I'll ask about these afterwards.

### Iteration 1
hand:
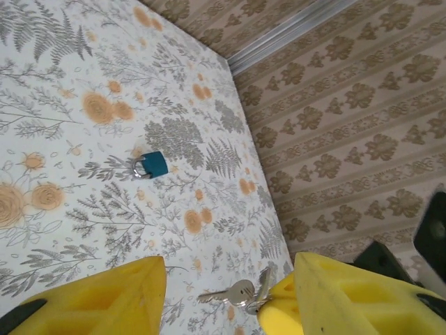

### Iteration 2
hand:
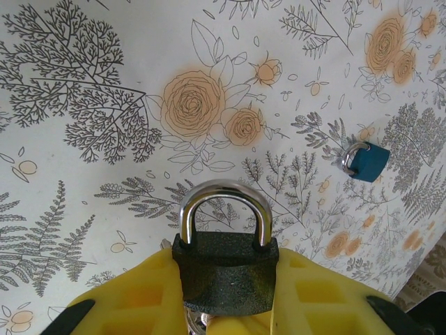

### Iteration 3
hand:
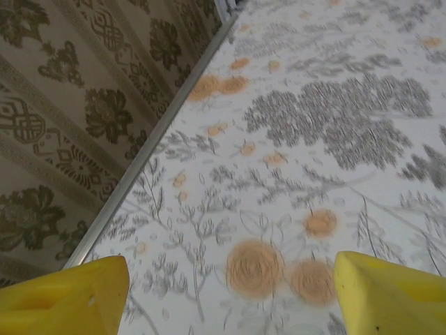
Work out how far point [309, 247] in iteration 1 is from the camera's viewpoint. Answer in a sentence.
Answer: The scene depth at point [309, 247] in iteration 1 is 74 cm.
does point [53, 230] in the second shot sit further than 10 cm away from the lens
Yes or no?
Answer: Yes
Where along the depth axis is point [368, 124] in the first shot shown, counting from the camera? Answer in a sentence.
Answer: Relative to the camera, point [368, 124] in the first shot shown sits at a depth of 67 cm.
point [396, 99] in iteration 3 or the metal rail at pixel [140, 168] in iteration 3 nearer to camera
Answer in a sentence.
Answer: Between point [396, 99] in iteration 3 and the metal rail at pixel [140, 168] in iteration 3, the lens is nearest to point [396, 99] in iteration 3.
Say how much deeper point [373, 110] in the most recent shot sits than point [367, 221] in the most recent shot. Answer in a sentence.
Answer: The offset in depth of point [373, 110] in the most recent shot relative to point [367, 221] in the most recent shot is 5 cm.
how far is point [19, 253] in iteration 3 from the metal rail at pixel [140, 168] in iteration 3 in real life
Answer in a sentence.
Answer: The direct distance between the metal rail at pixel [140, 168] in iteration 3 and point [19, 253] in iteration 3 works out to 14 cm.
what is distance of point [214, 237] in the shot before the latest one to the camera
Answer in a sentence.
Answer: Point [214, 237] in the shot before the latest one is at a depth of 9 cm.
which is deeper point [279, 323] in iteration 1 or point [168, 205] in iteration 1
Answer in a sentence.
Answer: Depth comparison of point [279, 323] in iteration 1 and point [168, 205] in iteration 1: the farther is point [168, 205] in iteration 1.
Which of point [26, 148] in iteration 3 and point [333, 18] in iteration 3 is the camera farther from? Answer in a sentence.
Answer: Of point [26, 148] in iteration 3 and point [333, 18] in iteration 3, the more remote from the camera is point [333, 18] in iteration 3.
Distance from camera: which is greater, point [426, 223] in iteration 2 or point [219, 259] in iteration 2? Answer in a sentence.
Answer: Of point [426, 223] in iteration 2 and point [219, 259] in iteration 2, the one farther from the camera is point [426, 223] in iteration 2.
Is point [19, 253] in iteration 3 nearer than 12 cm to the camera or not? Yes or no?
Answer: No
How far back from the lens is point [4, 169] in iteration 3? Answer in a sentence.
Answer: The photo places point [4, 169] in iteration 3 at a depth of 24 cm.
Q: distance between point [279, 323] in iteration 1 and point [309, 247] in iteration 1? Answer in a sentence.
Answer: Between point [279, 323] in iteration 1 and point [309, 247] in iteration 1, the distance is 66 cm.
